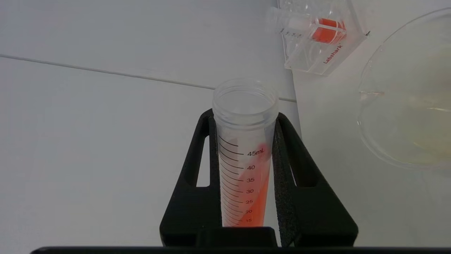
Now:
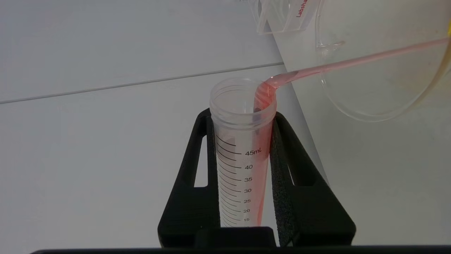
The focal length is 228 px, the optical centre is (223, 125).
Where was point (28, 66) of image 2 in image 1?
[55, 34]
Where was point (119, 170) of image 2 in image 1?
[115, 160]
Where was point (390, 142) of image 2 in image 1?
[388, 199]
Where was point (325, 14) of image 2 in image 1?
[349, 67]
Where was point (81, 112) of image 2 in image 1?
[94, 92]
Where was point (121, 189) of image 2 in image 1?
[111, 179]
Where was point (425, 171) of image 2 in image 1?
[419, 234]
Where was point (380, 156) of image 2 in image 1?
[375, 211]
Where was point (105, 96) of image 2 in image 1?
[121, 83]
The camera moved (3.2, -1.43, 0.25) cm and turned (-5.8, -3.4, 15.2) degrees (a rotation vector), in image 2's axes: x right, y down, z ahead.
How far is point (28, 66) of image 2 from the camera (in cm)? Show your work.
In image 1: (55, 34)
Lens distortion: small
Without the rotation = (55, 34) rotated by (5.8, 3.4, -15.2) degrees = (49, 57)
Shift in x = 49 - 28 = 21 px
Pixels from centre = 49 - 223 = -174 px
Depth = (focal length * move right - pixels from centre * move ahead) / shift = (228 * 3.2 - (-174) * 0.25) / 21 = (729.6 - (-43.5)) / 21 = 773.1 / 21 = 36.8 cm
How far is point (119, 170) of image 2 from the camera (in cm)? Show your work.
In image 1: (115, 160)
Lens distortion: small
Without the rotation = (115, 160) rotated by (5.8, 3.4, -15.2) degrees = (142, 161)
Shift in x = 142 - 119 = 23 px
Pixels from centre = 142 - 223 = -81 px
Depth = (focal length * move right - pixels from centre * move ahead) / shift = (228 * 3.2 - (-81) * 0.25) / 23 = (729.6 - (-20.25)) / 23 = 749.85 / 23 = 32.6 cm
